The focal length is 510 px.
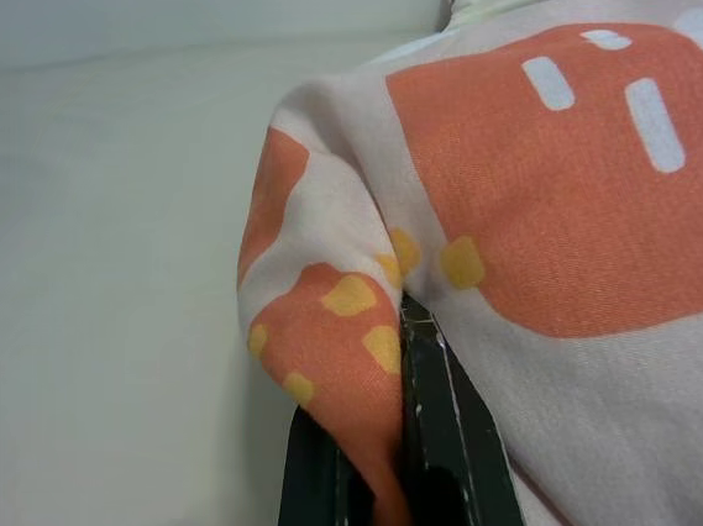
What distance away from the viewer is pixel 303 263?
9.5cm

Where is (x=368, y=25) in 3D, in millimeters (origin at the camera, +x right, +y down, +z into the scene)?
(32, -433, 916)

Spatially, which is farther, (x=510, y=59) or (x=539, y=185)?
(x=510, y=59)

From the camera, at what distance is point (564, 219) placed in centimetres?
9.0

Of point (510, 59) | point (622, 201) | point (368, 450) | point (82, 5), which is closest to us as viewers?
point (368, 450)

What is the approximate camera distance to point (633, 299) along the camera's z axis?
3.25 inches

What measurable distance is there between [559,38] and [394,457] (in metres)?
0.105

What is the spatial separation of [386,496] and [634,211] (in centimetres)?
6.3

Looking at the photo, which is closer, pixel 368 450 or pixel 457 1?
pixel 368 450

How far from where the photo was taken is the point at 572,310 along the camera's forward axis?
84mm

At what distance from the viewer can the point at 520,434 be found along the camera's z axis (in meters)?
0.081

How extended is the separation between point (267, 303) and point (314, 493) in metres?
0.037

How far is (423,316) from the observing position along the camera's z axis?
0.090 metres

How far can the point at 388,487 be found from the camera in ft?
0.221

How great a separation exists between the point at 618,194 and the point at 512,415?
43 millimetres

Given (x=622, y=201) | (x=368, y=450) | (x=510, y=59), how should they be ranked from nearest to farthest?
(x=368, y=450), (x=622, y=201), (x=510, y=59)

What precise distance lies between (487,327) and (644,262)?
0.028 m

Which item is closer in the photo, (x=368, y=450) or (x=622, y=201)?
(x=368, y=450)

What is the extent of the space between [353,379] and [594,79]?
0.080m

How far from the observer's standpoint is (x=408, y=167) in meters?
0.106

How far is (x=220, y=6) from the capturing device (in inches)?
33.10

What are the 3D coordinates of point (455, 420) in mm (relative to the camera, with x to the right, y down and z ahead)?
(14, 21, 69)

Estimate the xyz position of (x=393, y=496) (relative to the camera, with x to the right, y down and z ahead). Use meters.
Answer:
(0.006, 0.031, 0.067)
